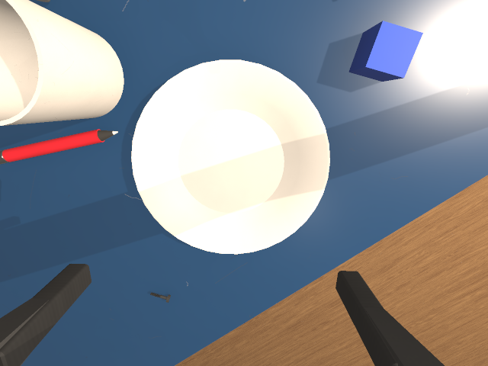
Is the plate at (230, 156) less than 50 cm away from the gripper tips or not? Yes
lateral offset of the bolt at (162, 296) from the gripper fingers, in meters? Left 0.10 m
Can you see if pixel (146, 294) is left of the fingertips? Yes
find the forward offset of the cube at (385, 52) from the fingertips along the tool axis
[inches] 6 in
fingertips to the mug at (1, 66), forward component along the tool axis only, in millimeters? 152 mm
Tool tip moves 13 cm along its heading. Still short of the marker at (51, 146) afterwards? Yes
